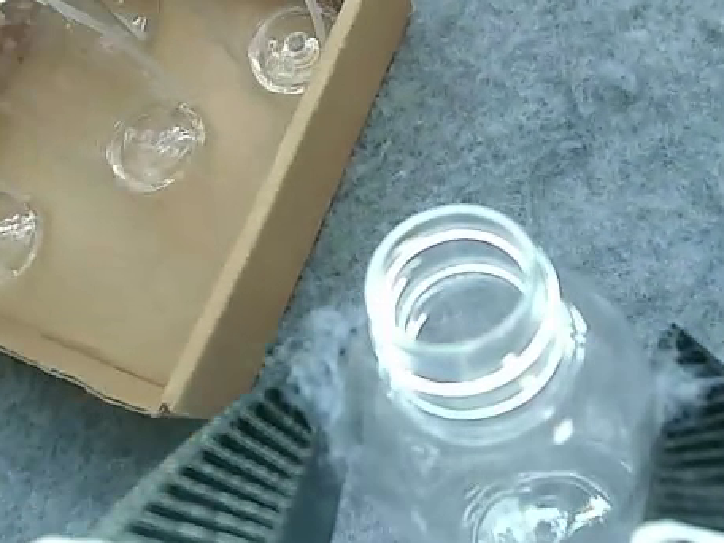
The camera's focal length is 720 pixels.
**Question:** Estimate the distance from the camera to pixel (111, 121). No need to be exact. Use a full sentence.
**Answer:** The scene depth at pixel (111, 121) is 262 millimeters.

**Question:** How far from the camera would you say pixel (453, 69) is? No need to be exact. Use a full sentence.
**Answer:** The distance from the camera to pixel (453, 69) comes out to 235 millimeters.

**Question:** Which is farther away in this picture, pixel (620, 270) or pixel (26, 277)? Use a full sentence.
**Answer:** Between pixel (620, 270) and pixel (26, 277), the more distant from the lens is pixel (26, 277).

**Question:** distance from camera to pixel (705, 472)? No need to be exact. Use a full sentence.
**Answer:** In this image, the depth of pixel (705, 472) is roughly 91 millimeters.

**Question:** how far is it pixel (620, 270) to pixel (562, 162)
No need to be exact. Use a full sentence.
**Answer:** Between pixel (620, 270) and pixel (562, 162), the distance is 38 millimeters.

